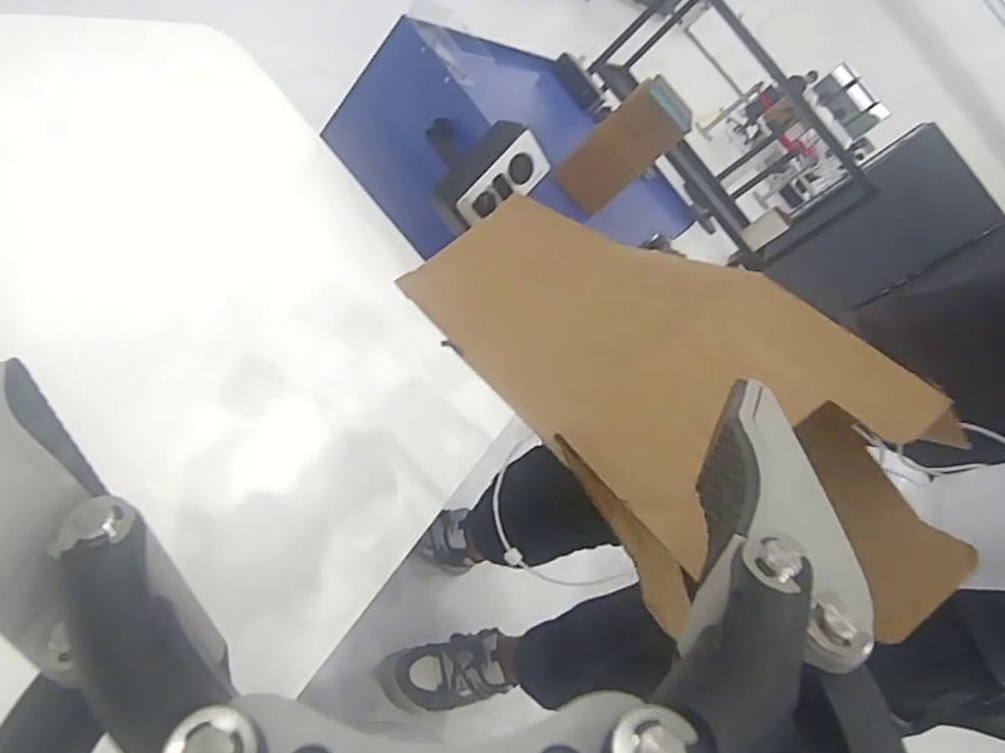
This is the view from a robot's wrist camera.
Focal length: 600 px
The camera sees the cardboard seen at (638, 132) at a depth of 74.6 cm.
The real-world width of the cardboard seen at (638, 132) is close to 8.7 cm.
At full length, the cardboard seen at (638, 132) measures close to 15.4 cm.
